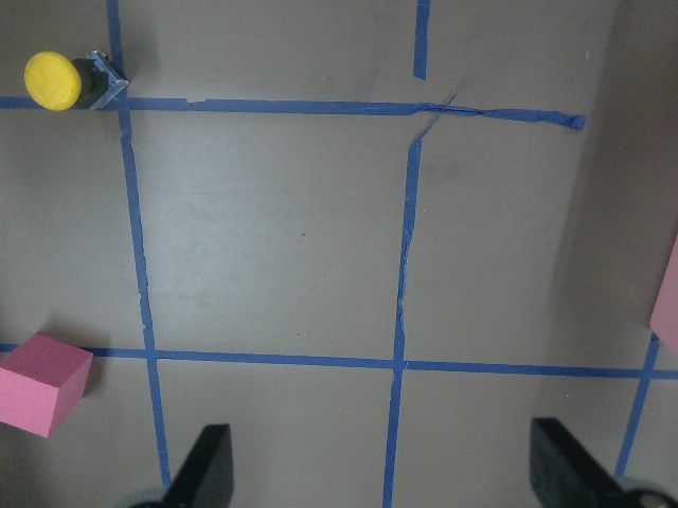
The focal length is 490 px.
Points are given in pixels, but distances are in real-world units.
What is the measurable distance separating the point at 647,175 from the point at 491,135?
0.442 feet

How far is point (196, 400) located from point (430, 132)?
1.133ft

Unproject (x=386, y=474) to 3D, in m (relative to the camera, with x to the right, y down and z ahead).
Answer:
(0.048, 0.232, 0.519)

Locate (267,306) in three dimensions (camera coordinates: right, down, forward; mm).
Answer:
(-68, 48, 461)

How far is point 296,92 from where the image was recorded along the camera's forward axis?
15.63 inches

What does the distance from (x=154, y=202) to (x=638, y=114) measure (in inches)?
16.08

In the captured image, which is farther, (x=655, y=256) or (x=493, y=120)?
(x=655, y=256)

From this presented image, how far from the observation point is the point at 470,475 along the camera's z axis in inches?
20.21

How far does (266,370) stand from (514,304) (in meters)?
0.24

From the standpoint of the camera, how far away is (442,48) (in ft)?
1.25

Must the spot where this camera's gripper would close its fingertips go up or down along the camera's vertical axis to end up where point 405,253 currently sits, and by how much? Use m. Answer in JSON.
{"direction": "up", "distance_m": 0.060}

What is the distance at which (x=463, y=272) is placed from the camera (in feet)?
1.45

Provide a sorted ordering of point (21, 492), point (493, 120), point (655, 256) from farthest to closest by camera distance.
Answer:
point (21, 492), point (655, 256), point (493, 120)

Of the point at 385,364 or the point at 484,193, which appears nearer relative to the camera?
the point at 484,193

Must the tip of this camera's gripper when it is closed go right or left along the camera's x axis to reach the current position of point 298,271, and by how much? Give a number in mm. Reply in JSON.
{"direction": "left", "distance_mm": 50}

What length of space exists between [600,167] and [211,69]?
327 millimetres

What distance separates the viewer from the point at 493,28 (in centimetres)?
37.4

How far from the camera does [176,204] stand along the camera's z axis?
0.43 metres

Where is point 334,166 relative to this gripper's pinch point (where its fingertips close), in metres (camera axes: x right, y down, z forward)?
(-0.017, -0.133, 0.255)

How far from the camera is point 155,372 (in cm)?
49.0

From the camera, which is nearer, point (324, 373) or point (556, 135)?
point (556, 135)

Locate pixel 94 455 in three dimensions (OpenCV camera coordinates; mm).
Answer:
(-265, 216, 529)

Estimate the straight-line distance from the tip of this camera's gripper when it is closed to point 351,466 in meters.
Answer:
0.39

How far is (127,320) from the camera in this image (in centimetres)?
47.3

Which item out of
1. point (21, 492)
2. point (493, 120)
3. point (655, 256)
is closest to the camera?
point (493, 120)

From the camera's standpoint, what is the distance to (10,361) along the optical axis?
43.4 centimetres

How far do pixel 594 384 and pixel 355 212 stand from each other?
0.29 meters
